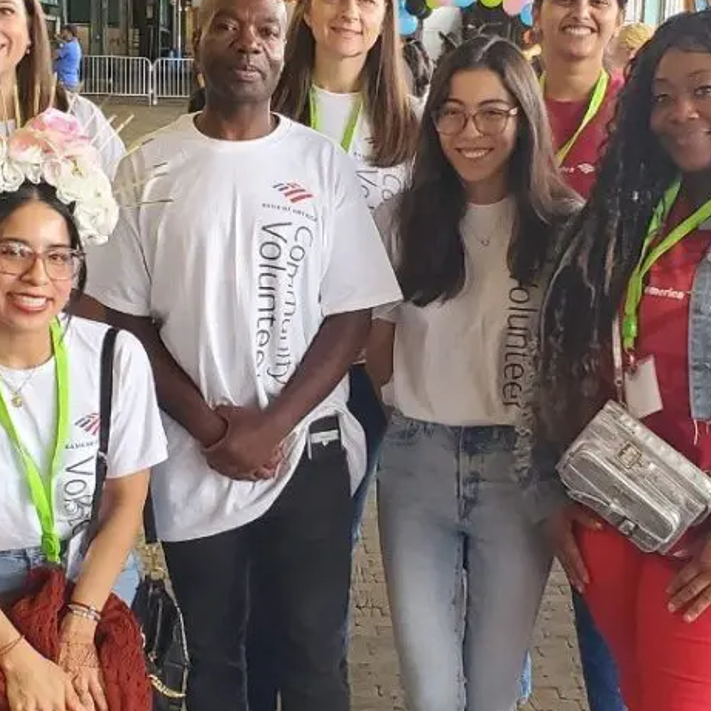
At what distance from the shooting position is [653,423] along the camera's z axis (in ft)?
8.14

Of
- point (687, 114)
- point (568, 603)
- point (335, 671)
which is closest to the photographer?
point (687, 114)

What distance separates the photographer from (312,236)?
8.98ft

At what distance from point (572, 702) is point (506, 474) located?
1492 mm

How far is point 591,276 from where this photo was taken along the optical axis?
2537 millimetres

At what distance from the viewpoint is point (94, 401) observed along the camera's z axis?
2530 mm

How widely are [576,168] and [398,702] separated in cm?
162

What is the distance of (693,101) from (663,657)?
3.22 ft

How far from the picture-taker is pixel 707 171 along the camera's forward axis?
8.15 ft

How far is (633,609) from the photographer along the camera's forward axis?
257 cm

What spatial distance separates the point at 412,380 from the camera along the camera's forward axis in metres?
2.83

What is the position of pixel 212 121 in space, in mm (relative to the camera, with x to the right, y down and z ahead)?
(-283, -461, 2759)

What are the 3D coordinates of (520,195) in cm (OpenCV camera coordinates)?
(33, -32, 278)

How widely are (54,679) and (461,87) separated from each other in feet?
4.43

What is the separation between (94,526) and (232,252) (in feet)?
1.90

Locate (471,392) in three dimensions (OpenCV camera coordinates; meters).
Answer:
(0.23, 0.07, 2.75)

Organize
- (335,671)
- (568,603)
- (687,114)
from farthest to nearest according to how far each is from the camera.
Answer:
(568,603)
(335,671)
(687,114)

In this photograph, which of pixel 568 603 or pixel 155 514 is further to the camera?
pixel 568 603

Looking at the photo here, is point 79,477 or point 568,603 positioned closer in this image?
point 79,477

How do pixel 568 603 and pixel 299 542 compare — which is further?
pixel 568 603

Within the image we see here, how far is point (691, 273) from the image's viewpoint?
2429 mm

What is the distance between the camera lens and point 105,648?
8.43 feet

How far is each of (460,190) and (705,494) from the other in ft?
2.67
